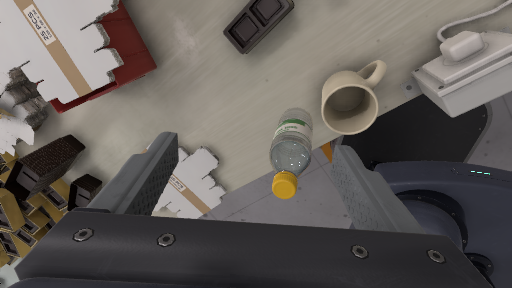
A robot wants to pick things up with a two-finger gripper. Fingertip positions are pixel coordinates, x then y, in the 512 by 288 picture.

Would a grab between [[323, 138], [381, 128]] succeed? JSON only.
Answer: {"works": false, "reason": "slips"}

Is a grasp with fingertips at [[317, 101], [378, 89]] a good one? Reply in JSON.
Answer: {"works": true}

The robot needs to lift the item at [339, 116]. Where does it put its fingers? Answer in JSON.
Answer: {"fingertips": [[320, 91], [380, 98]]}

